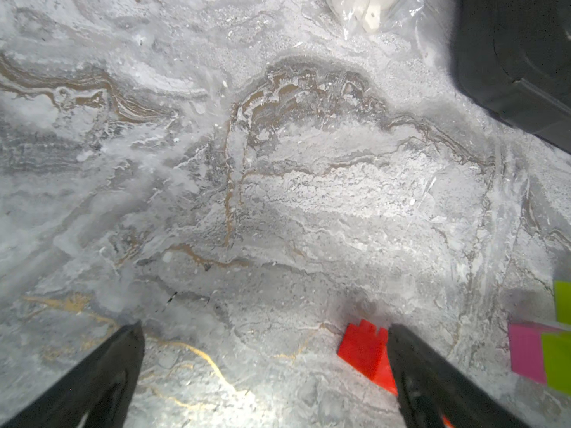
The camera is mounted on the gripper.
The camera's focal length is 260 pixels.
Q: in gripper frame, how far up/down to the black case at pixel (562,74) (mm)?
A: up 77
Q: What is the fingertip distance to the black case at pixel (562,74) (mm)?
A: 237
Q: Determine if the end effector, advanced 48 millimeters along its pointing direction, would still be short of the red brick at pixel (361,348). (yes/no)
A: no
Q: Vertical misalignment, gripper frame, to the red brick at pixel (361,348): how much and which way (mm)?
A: down 46
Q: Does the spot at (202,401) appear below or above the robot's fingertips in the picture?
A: below
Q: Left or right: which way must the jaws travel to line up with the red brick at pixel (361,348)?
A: right
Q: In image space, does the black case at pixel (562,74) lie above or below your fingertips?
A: above
